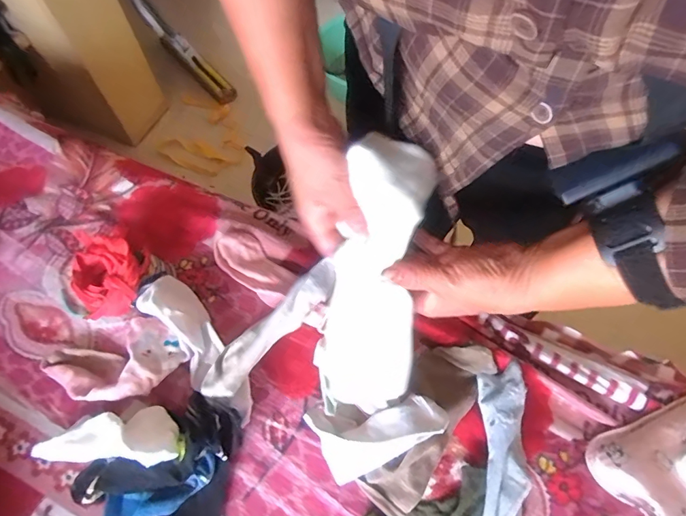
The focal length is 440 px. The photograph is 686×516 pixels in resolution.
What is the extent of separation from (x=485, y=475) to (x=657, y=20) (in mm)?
454

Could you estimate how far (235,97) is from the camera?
4.527 ft

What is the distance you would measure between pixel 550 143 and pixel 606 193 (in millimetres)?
53

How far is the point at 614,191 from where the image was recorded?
0.28 metres

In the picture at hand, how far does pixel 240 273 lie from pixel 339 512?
0.31m

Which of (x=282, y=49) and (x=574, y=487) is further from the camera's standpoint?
(x=574, y=487)

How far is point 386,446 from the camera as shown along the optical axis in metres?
0.45

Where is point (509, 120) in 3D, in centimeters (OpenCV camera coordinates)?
(10.1, -8.3, 27.1)

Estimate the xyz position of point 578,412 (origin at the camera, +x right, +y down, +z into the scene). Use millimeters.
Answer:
(296, 194, 557)

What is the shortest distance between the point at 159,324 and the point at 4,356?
206 millimetres

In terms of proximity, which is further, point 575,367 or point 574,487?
point 575,367

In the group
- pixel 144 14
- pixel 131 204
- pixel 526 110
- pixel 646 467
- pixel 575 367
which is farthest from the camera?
pixel 144 14

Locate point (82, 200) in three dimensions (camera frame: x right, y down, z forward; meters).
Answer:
(-0.389, -0.086, 0.654)

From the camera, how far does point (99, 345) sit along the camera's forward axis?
0.56 m

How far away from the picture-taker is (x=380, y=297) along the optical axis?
1.164 feet

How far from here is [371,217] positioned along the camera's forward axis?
34.5cm

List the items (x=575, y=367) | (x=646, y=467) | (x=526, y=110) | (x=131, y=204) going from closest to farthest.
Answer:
(x=526, y=110) < (x=646, y=467) < (x=575, y=367) < (x=131, y=204)

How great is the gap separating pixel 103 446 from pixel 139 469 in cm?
4.4

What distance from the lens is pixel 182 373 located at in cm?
53.5

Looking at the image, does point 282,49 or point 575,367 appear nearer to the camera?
point 282,49

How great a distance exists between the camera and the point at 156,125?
4.502ft

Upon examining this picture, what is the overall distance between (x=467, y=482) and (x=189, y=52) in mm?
1369

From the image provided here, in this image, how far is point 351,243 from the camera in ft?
1.20
